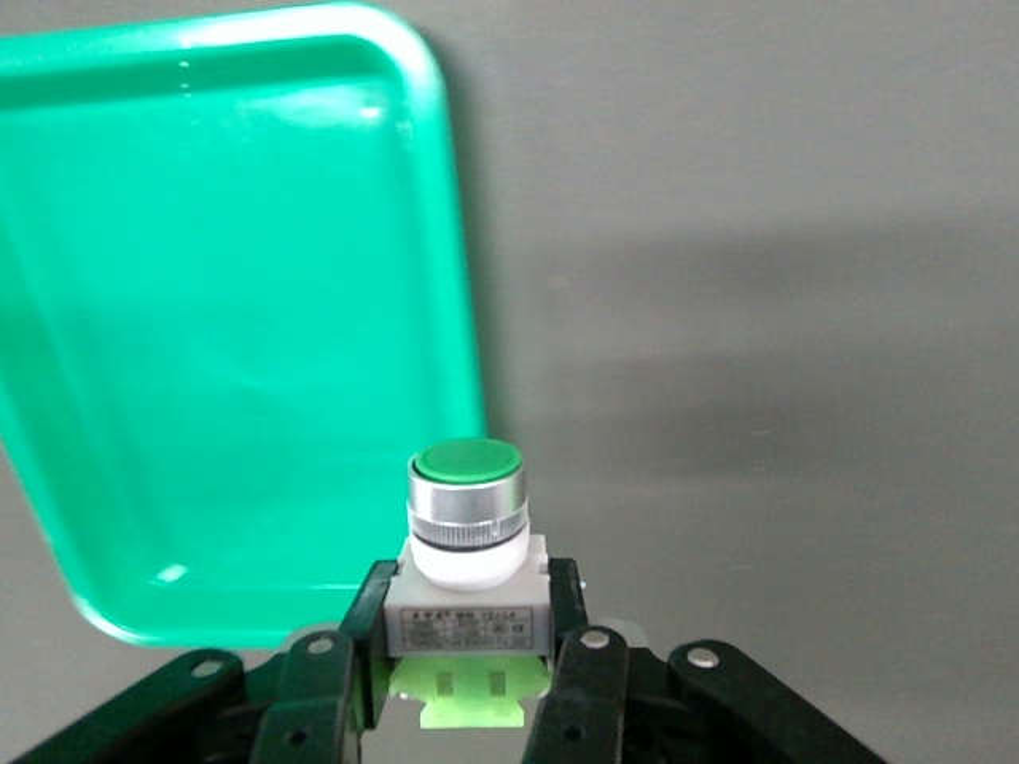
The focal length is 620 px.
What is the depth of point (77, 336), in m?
0.334
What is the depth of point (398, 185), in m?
0.286
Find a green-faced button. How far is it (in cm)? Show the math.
Location: (472, 460)
Edges: (414, 465), (521, 458)
Size in the image = √((521 - 414)² + (465 - 458)²) = 107 px
Actual size ≈ 2.4 cm
Depth = focal length · actual size / size in the image = 620 · 2.4 / 107 = 13.9 cm
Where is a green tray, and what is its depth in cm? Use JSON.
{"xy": [239, 333], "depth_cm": 32.4}
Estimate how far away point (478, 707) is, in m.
0.138
